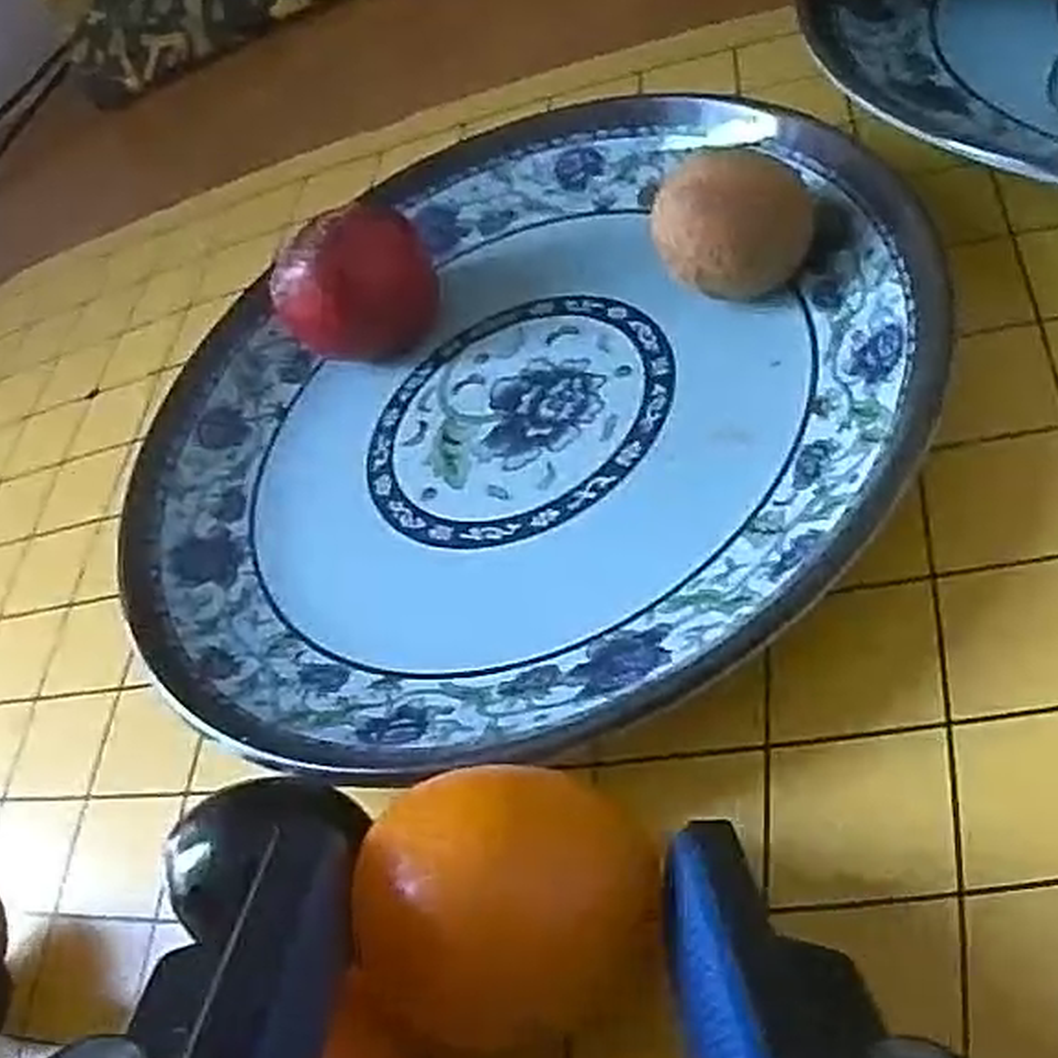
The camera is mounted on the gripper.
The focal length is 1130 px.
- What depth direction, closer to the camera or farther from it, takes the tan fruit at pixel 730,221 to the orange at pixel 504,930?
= closer
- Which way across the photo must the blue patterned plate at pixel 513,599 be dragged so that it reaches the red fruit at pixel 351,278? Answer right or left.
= left
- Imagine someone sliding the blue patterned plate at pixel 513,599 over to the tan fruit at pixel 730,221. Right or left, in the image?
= right
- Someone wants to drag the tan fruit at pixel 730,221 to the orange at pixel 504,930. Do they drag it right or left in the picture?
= left
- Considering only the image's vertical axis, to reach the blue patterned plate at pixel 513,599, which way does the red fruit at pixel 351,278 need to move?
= down
